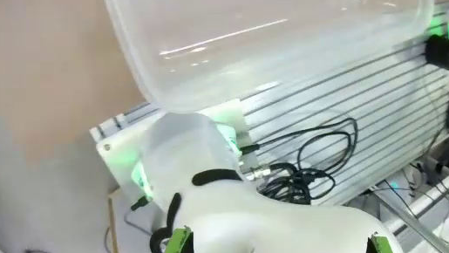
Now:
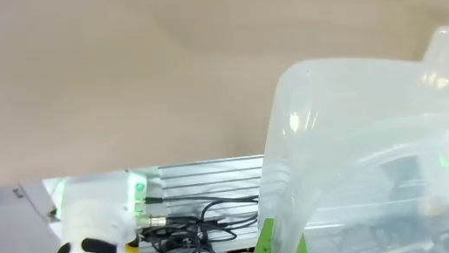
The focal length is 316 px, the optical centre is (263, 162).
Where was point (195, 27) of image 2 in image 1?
out of view
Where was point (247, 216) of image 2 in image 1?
[336, 160]
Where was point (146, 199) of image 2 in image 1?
[241, 149]
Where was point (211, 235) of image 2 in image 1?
[310, 192]
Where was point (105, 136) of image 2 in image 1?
[211, 15]
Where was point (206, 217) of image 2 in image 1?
[301, 168]
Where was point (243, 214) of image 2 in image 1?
[332, 157]
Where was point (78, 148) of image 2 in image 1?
[181, 40]
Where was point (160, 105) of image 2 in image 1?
out of view
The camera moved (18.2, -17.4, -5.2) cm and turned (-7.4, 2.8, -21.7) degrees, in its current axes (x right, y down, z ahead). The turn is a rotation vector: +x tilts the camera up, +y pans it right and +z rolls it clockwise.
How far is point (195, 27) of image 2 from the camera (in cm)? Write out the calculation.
Match in image 1: out of view, so can't triangulate
Depth by eye ≈ 27.7 cm
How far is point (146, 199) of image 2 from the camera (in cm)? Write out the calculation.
Match in image 1: (241, 149)
Lens distortion: too large to triangulate
Depth by eye ≈ 56.7 cm
